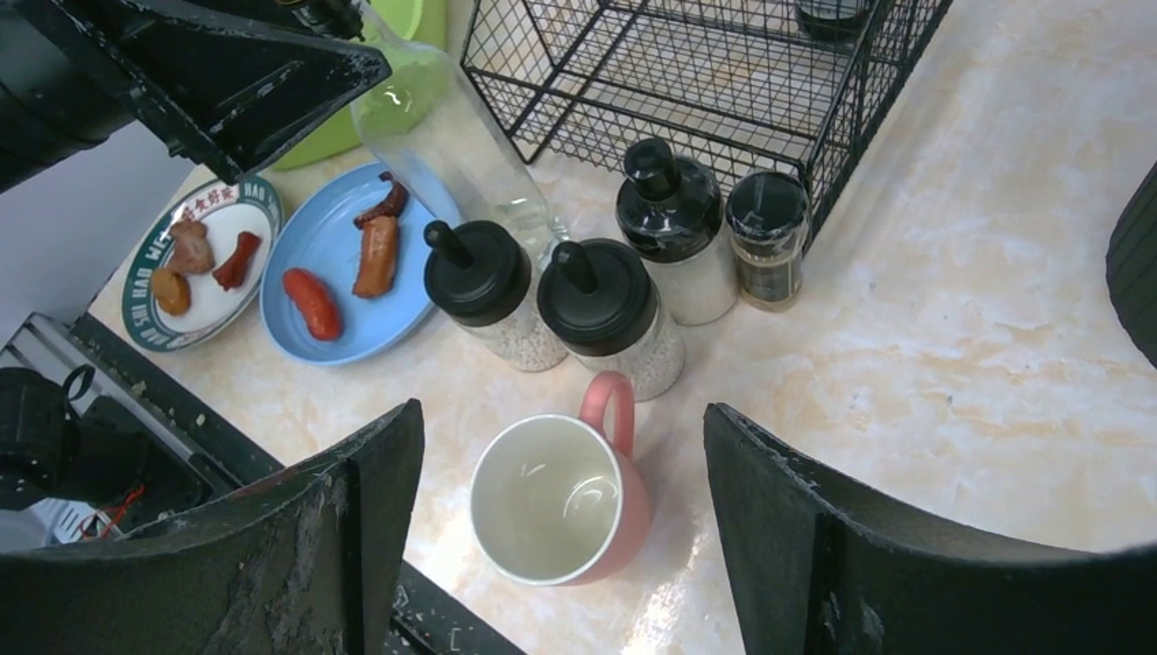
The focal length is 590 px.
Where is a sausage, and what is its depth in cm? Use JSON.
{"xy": [307, 292], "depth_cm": 50.2}
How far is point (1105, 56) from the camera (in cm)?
38.4
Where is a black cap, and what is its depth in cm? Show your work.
Location: (596, 289)
Edges: (557, 334), (637, 254)
Span in the image = √((637 − 557)² + (334 − 254)²) = 113 px
Physical span ≈ 6.0 cm
Distance = focal length × physical span / span in the image = 590 × 6.0 / 113 = 31.3 cm
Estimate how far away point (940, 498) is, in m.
0.319
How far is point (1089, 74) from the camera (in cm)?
38.3
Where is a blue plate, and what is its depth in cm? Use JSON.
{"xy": [319, 244], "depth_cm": 55.0}
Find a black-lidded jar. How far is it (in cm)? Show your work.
Location: (768, 208)
Edges: (733, 240), (805, 240)
Span in the image = 805 − 733 = 72 px
Physical span ≈ 4.0 cm
Distance = focal length × physical span / span in the image = 590 × 4.0 / 72 = 32.8 cm
